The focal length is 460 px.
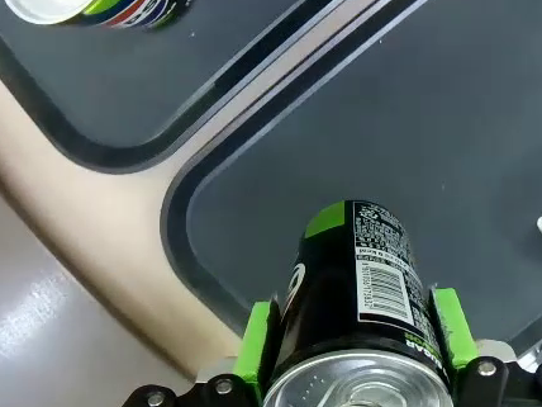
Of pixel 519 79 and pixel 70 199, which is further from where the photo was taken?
pixel 70 199

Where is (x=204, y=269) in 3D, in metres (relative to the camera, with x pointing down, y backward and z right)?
(0.043, -0.297, -0.044)

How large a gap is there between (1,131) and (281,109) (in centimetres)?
19.2

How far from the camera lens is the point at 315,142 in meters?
0.264

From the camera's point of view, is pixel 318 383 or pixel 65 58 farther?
pixel 65 58

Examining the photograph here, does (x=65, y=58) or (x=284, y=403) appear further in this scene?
(x=65, y=58)

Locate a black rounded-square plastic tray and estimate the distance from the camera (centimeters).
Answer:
[484, 100], 24.8 centimeters

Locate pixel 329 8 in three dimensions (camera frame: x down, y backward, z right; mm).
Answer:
(-108, -237, 31)

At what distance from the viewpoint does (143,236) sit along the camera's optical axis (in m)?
0.294

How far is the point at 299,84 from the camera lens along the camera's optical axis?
25.3 cm

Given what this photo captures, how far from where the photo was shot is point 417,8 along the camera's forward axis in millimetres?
233

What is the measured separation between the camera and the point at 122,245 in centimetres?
29.7

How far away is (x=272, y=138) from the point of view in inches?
10.41

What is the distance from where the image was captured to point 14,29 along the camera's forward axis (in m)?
0.250

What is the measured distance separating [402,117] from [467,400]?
0.194 metres

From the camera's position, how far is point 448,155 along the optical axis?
0.261 meters

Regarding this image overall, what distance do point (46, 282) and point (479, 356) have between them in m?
0.301

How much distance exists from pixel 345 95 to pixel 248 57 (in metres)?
0.059
